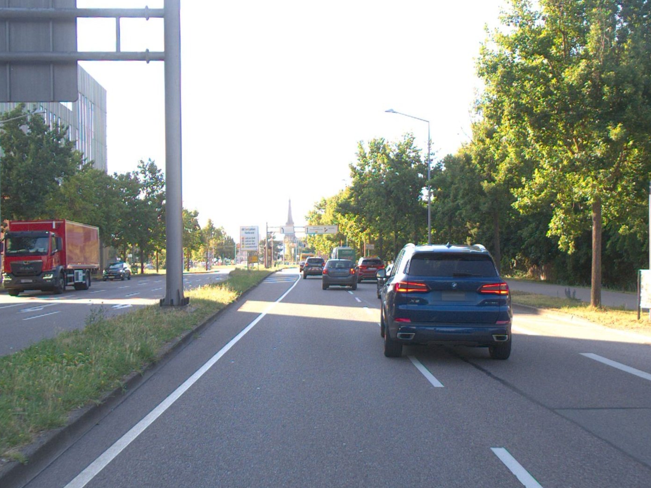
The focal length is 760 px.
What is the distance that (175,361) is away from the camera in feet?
36.4

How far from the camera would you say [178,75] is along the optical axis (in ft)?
60.1

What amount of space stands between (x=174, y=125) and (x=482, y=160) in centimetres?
1561

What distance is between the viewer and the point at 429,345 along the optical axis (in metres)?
10.6

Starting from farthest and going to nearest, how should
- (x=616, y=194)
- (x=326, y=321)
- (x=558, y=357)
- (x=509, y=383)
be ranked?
1. (x=616, y=194)
2. (x=326, y=321)
3. (x=558, y=357)
4. (x=509, y=383)

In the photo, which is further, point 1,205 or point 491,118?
point 1,205

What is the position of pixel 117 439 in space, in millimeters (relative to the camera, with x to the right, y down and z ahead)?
(-1752, 1567, 6329)

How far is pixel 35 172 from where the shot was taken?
4795 centimetres

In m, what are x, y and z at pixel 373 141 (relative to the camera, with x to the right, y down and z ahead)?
(4.57, -9.21, 71.48)

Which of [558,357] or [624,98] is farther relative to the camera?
[624,98]

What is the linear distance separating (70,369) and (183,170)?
10.7m

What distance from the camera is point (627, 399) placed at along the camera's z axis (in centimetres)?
851

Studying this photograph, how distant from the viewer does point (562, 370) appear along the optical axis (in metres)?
10.7

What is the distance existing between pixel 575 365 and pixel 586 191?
1075 cm

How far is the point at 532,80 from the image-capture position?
21.1 metres

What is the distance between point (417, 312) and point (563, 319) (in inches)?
418

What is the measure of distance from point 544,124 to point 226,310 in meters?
9.90

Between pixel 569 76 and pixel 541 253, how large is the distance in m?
25.8

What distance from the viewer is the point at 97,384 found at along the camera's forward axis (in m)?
7.59

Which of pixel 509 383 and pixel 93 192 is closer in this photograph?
pixel 509 383

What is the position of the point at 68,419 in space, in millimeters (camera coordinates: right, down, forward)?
(-2059, 1343, 6049)

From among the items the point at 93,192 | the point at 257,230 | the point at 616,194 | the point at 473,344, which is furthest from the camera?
the point at 257,230

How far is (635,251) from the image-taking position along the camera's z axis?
33.4 m
